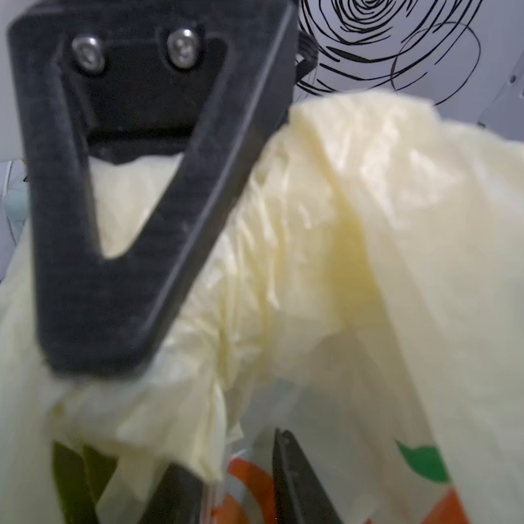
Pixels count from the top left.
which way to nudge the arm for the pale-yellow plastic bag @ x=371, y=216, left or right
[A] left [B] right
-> B
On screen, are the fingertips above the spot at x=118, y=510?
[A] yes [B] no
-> A
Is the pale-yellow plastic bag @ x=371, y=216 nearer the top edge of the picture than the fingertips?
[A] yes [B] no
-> A
